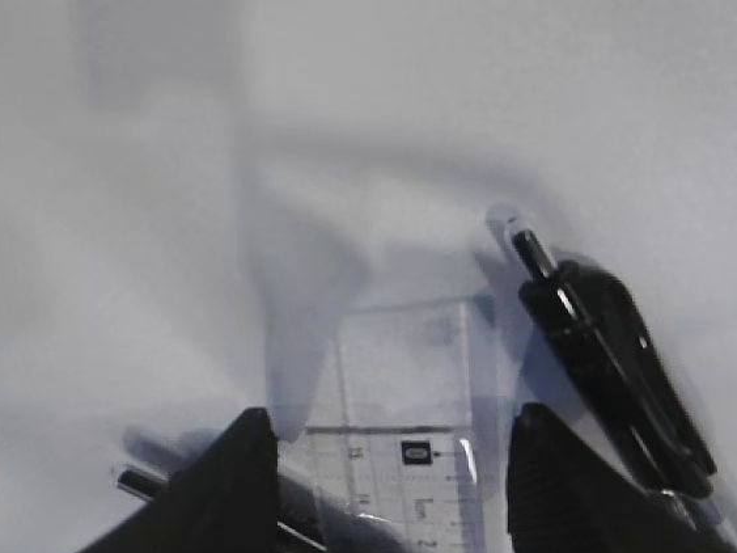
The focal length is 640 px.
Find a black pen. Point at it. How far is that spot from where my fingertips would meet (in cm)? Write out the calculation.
Where the fingertips would meet: pixel (388, 424), depth ≈ 12.1 cm
Black pen: pixel (581, 307), depth ≈ 10.5 cm
Ahead = object depth - fingertip depth = 10.5 - 12.1 = -1.6 cm
Right of the fingertips ≈ 3.2 cm
Down from the fingertips ≈ -2.3 cm
Straight-line distance = √(ahead² + right² + down²) = √((-1.6)² + 3.2² + (-2.3)²) = 4.3 cm
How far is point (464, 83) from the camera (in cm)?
10.4
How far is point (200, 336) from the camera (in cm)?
12.4
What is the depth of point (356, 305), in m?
0.119
